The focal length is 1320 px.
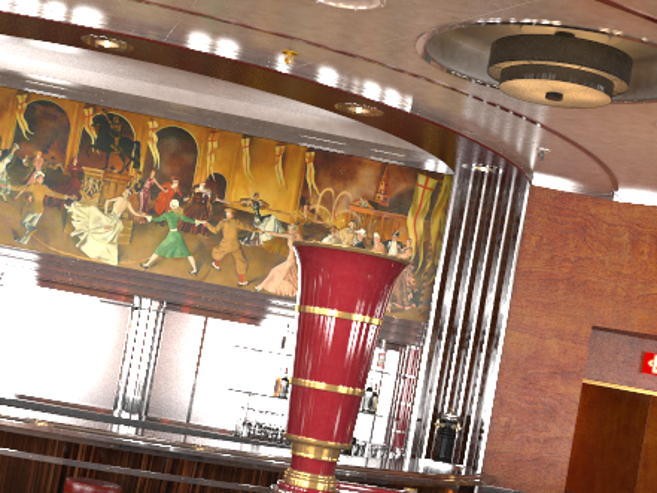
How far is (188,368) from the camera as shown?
11.5 metres

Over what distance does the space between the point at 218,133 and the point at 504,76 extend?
426 centimetres

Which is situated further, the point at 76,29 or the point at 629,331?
the point at 629,331

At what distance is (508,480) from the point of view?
11415 millimetres

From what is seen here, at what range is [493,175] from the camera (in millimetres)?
11376

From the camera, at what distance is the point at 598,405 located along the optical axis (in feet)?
51.5

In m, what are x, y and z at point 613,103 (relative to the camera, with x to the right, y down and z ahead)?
(1.76, -0.88, 8.41)

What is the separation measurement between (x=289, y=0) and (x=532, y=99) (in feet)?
5.30

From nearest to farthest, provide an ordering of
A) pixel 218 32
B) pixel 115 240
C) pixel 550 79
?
pixel 550 79 < pixel 218 32 < pixel 115 240

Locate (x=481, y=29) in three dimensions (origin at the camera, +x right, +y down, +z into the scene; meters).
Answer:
(0.91, -1.29, 8.03)

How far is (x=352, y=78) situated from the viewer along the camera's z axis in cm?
893

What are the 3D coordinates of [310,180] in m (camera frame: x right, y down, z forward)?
(-0.16, -0.57, 11.56)

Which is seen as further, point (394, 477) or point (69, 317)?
point (69, 317)

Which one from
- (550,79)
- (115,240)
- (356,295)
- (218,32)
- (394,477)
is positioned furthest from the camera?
(115,240)

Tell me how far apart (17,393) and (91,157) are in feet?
6.99

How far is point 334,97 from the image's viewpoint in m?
9.32

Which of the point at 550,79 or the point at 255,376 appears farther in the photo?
the point at 255,376

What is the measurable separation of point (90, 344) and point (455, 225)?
11.0ft

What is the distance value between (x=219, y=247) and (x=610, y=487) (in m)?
6.04

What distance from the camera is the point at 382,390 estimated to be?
11.8m

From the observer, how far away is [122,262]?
36.8ft

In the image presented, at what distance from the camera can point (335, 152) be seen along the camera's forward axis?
11.6 m

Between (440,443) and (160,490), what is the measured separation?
353 cm
